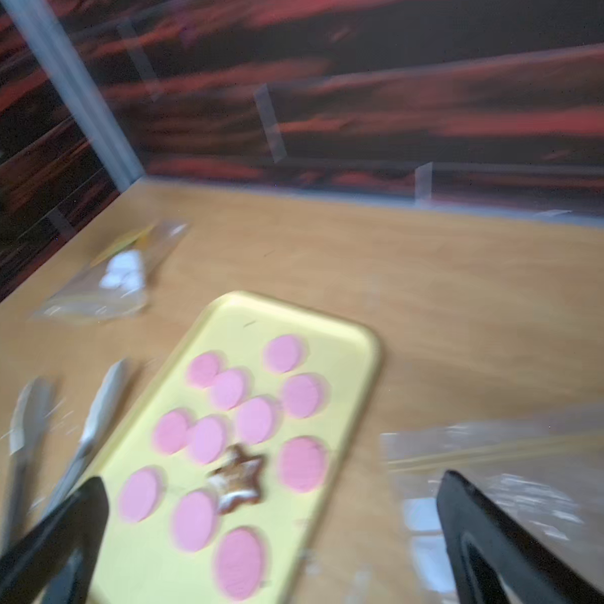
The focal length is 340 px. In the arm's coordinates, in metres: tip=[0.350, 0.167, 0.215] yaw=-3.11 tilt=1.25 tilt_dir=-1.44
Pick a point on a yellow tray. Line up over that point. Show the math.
Yellow tray: at (367, 355)
Going straight down, the gripper lands at: (347, 587)
Offset right in the picture ≈ 0.047 m
Offset up in the picture ≈ 0.168 m
Picture right, in the arm's axes = (cos(yaw), sin(yaw)) = (cos(-3.11), sin(-3.11)) = (-1.000, -0.032)
Picture up, in the arm's axes = (-sin(yaw), cos(yaw)) = (0.032, -1.000)
Move = offset right × picture right + offset up × picture up = 0.047 × (-1.000, -0.032) + 0.168 × (0.032, -1.000) = (-0.042, -0.170) m
Goal = tip + move = (0.350, 0.167) + (-0.042, -0.170) = (0.308, -0.003) m
Length of the move = √((-0.042)² + (-0.170)²) = 0.175 m
Already lined up (within 0.02 m)? 0.175 ≥ 0.02, so no
